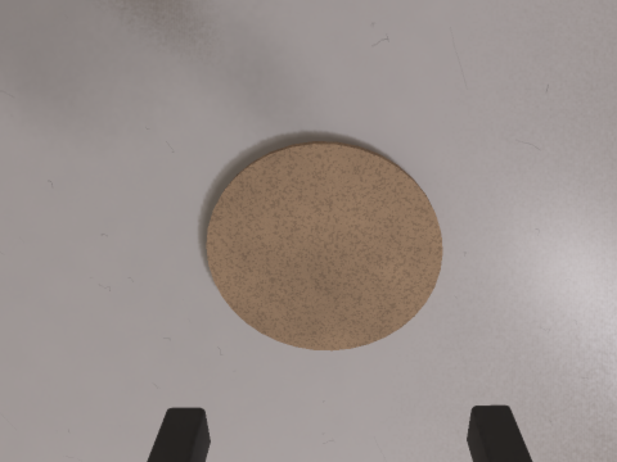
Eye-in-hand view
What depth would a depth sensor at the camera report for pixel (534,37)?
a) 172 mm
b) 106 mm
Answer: a) 172 mm
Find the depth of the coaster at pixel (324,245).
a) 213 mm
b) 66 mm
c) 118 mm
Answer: a) 213 mm
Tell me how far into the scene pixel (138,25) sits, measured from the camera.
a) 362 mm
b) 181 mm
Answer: b) 181 mm
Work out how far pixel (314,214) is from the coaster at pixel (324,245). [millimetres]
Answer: 15 mm.
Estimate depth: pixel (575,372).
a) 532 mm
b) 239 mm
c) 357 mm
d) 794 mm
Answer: b) 239 mm
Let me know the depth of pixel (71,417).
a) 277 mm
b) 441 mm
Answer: a) 277 mm
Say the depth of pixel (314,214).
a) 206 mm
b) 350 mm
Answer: a) 206 mm
